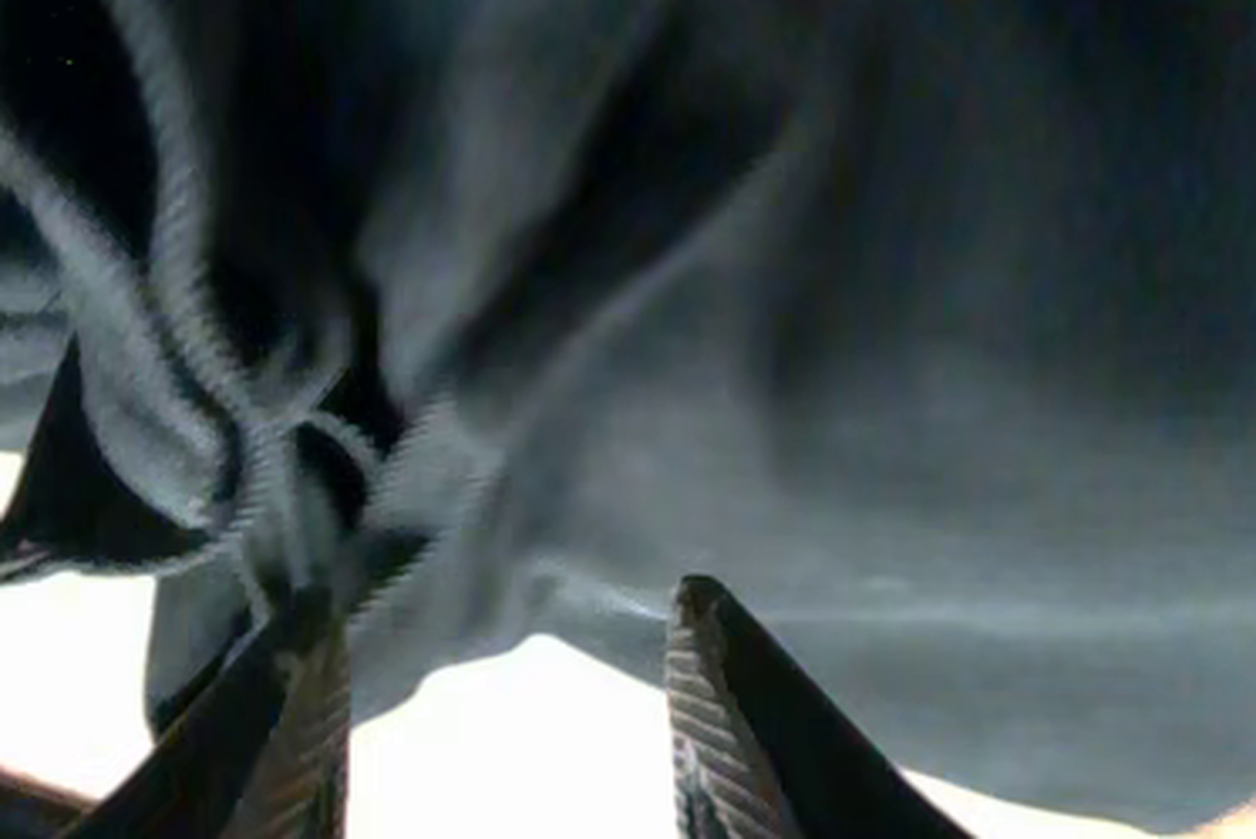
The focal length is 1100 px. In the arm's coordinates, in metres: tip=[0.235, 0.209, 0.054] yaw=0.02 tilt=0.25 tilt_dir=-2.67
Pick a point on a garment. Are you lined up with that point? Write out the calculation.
Garment: pixel (762, 126)
Going straight down, the gripper lands at: (579, 396)
Offset right in the image ≈ 0.017 m
Offset up in the image ≈ 0.035 m
Image right, in the arm's axes = (cos(yaw), sin(yaw)) = (cos(0.02), sin(0.02)) = (1.000, 0.020)
Image up, in the arm's axes = (-sin(yaw), cos(yaw)) = (-0.020, 1.000)
Move = offset right × image right + offset up × image up = 0.017 × (1.000, 0.020) + 0.035 × (-0.020, 1.000) = (0.016, 0.035) m
Goal = tip + move = (0.235, 0.209) + (0.016, 0.035) = (0.251, 0.244) m
Length of the move = √(0.016² + 0.035²) = 0.038 m
Lined up (within 0.02 m)? 0.038 ≥ 0.02, so no
